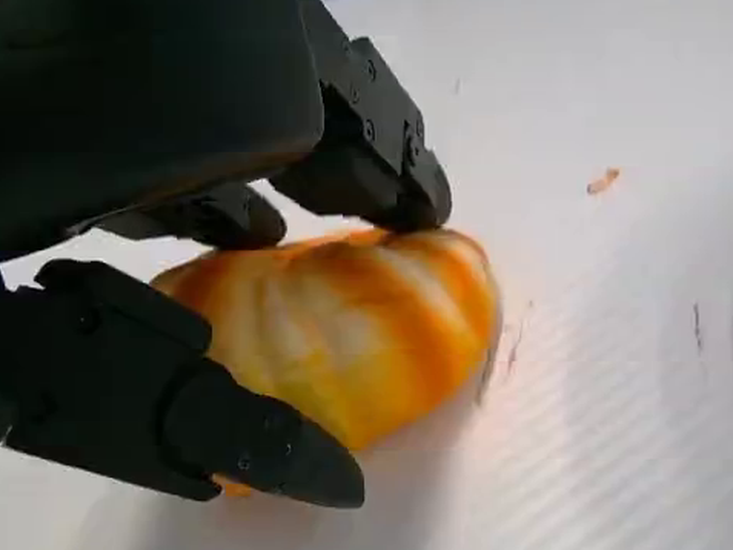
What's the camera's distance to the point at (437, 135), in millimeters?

260 mm

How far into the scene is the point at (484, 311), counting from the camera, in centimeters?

15.3 cm

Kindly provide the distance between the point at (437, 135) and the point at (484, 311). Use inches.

5.0 in

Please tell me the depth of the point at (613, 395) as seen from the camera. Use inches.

5.9 in

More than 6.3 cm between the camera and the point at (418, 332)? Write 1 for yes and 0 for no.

1

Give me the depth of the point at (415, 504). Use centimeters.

14.3 cm

